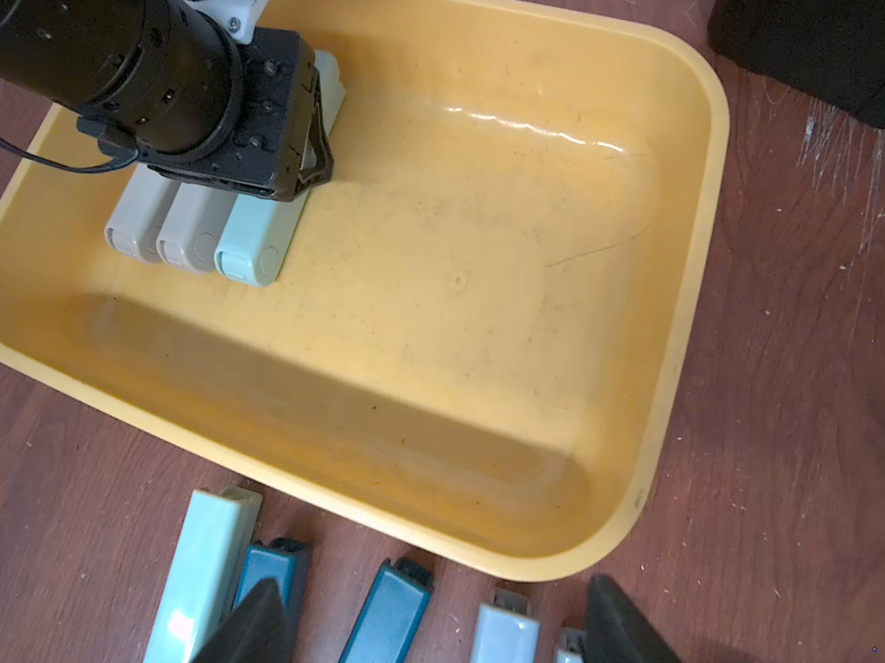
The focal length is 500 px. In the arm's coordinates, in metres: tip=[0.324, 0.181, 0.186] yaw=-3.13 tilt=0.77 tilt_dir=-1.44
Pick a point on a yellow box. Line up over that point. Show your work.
Yellow box: pixel (705, 197)
Going straight down, the gripper lands at: (475, 551)
Gap right in the image: about 0.104 m
Gap up in the image: about 0.137 m
Image right, in the arm's axes = (cos(yaw), sin(yaw)) = (cos(-3.13), sin(-3.13)) = (-1.000, -0.012)
Image up, in the arm's axes = (-sin(yaw), cos(yaw)) = (0.012, -1.000)
Move = gap right * image right + gap up * image up = 0.104 * (-1.000, -0.012) + 0.137 * (0.012, -1.000) = (-0.102, -0.138) m
New position = tip + move = (0.324, 0.181) + (-0.102, -0.138) = (0.222, 0.043) m
Length of the move = sqrt((-0.102)^2 + (-0.138)^2) = 0.172 m
Lined up before moving (within 0.02 m)? 0.172 >= 0.02, so no
